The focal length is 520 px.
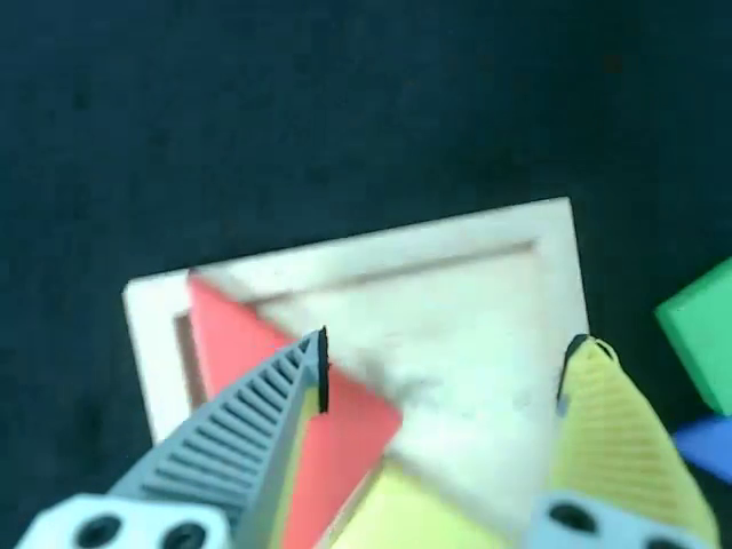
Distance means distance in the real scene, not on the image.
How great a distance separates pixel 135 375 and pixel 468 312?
91 mm

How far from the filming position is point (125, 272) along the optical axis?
0.454 ft

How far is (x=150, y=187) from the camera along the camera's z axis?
137 mm

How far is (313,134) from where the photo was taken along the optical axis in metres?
0.14

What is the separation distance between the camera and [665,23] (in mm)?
141

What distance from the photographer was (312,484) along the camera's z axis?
0.14m

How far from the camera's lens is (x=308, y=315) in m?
0.14

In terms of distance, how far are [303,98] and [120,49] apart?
4.8 centimetres

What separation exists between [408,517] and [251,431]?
0.07m

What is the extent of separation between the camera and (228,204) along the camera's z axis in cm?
13.9

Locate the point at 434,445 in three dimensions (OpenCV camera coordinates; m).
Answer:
(0.022, 0.049, 0.143)

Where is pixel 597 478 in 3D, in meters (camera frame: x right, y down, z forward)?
(0.039, 0.033, 0.083)

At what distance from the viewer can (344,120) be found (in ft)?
0.45

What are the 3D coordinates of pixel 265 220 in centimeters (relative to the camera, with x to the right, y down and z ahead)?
(-2.3, -1.3, 13.9)

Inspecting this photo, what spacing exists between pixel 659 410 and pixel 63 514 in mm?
148

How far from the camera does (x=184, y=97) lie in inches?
5.36

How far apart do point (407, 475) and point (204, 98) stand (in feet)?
0.38

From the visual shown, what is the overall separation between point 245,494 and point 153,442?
0.240 feet
